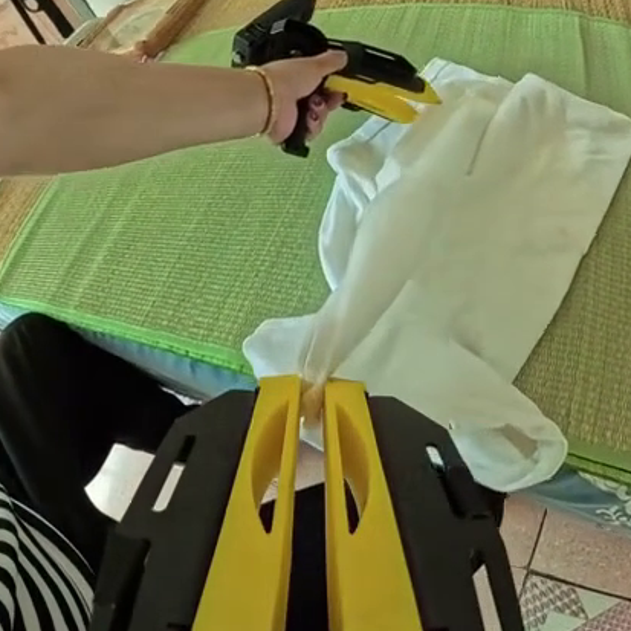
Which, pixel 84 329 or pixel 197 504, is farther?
pixel 84 329

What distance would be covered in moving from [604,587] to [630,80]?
34.48 inches

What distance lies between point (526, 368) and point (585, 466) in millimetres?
97

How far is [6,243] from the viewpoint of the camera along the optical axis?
2.468 ft

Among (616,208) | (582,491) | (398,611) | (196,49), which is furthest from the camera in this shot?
(196,49)

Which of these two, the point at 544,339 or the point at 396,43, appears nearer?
the point at 544,339

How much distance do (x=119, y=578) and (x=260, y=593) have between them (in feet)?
0.083

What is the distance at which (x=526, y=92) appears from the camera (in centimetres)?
43.3

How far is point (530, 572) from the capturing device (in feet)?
2.214

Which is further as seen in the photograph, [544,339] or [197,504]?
[544,339]

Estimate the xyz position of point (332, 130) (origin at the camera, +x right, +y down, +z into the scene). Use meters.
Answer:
(0.023, -0.250, 0.558)

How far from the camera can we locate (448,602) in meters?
0.057

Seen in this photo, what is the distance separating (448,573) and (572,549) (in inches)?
34.38

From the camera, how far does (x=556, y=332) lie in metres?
0.348

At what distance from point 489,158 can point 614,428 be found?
298mm

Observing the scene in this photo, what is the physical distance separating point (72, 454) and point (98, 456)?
83 mm

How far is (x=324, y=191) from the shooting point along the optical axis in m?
0.516

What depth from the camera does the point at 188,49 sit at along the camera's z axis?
0.840 m

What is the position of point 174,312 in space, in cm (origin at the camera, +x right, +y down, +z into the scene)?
(-16.9, -0.7, 50.1)

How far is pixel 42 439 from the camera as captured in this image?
1.445ft

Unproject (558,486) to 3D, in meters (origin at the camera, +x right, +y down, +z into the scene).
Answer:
(0.213, 0.140, 0.316)

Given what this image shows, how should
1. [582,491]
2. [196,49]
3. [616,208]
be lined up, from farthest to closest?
[196,49] > [616,208] > [582,491]

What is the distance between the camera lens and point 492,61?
21.19 inches
